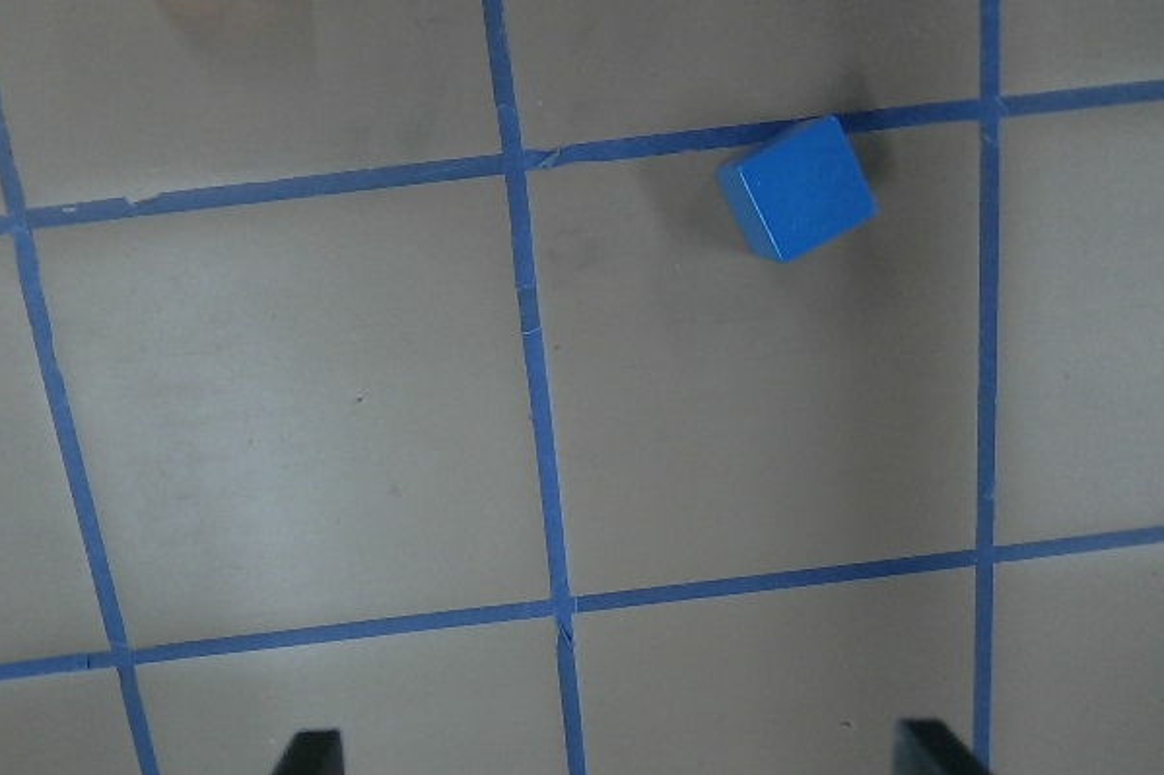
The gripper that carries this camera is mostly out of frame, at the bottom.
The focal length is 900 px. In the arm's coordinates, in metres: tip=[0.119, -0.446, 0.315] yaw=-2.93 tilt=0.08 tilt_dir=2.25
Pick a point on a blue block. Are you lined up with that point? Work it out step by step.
Blue block: pixel (799, 191)
Where the gripper would land: (551, 426)
Gap right in the picture ~ 0.111 m
Gap up in the picture ~ 0.114 m
Picture right, in the arm's axes = (cos(yaw), sin(yaw)) = (cos(-2.93), sin(-2.93)) = (-0.978, -0.210)
Picture up, in the arm's axes = (-sin(yaw), cos(yaw)) = (0.210, -0.978)
Move = gap right * picture right + gap up * picture up = 0.111 * (-0.978, -0.210) + 0.114 * (0.210, -0.978) = (-0.085, -0.135) m
Target = tip + move = (0.119, -0.446) + (-0.085, -0.135) = (0.034, -0.581) m
Distance to move = sqrt((-0.085)**2 + (-0.135)**2) = 0.160 m
Lined up (within 0.02 m)? 0.160 >= 0.02, so no
